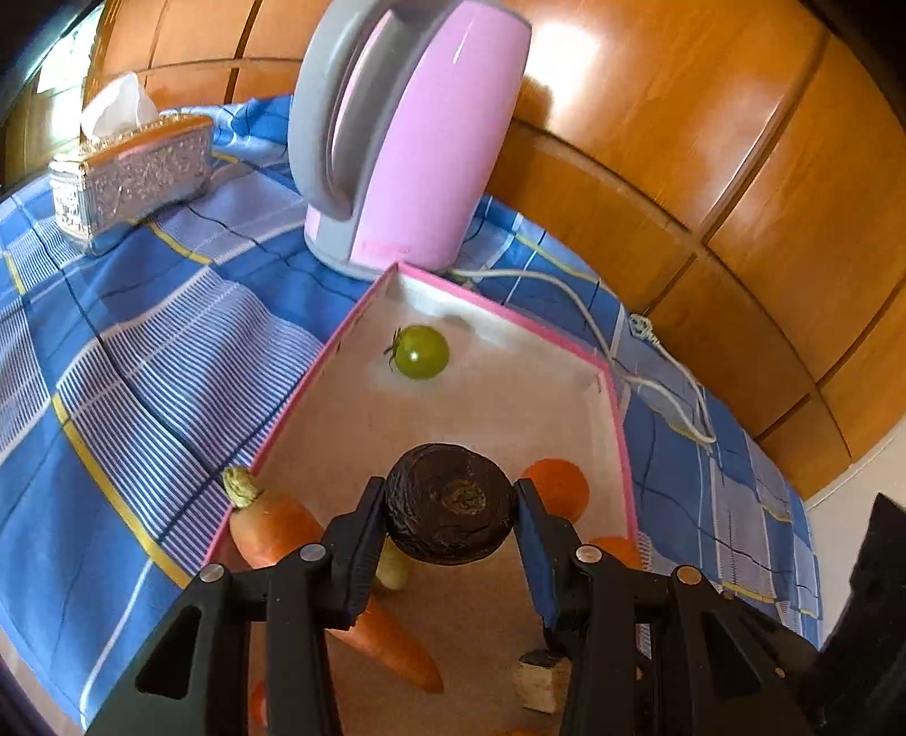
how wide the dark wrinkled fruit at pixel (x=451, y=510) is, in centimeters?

About 4.0 cm

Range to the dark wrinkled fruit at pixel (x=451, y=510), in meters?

About 0.098 m

